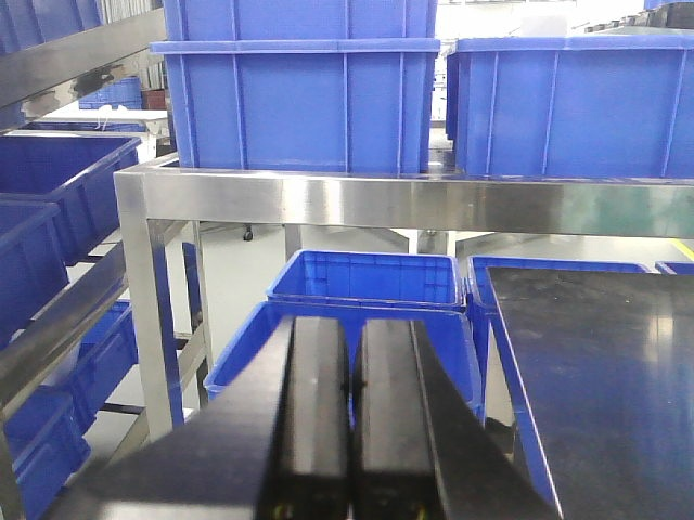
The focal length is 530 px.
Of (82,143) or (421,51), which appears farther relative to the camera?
(82,143)

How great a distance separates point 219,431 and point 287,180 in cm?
56.1

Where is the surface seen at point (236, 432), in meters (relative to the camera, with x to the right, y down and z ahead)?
(-0.013, 0.028, 0.076)

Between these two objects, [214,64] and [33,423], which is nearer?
[214,64]

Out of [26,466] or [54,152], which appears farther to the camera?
[54,152]

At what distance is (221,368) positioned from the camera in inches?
33.51

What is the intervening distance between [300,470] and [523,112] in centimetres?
63.0

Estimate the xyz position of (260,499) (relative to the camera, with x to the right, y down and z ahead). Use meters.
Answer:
(-0.008, 0.029, 0.060)

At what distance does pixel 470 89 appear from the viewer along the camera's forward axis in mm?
637

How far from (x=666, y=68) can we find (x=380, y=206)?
1.143ft

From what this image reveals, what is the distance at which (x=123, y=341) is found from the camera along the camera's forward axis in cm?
131.5

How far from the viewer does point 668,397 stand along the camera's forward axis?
39.0cm

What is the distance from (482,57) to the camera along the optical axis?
0.622m

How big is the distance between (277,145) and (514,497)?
635 mm

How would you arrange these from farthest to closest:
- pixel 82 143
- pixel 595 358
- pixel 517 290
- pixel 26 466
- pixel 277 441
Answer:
pixel 82 143
pixel 26 466
pixel 517 290
pixel 595 358
pixel 277 441

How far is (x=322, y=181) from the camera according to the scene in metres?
0.623

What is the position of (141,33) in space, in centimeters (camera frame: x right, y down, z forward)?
(-36.3, -38.9, 104.7)

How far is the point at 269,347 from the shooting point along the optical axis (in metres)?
0.104

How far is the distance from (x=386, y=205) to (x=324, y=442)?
0.547 metres

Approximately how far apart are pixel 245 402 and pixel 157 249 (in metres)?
0.650

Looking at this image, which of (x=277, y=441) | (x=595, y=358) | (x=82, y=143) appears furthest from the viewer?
(x=82, y=143)

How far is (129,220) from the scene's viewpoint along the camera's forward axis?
67.7 cm

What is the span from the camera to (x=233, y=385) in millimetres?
92
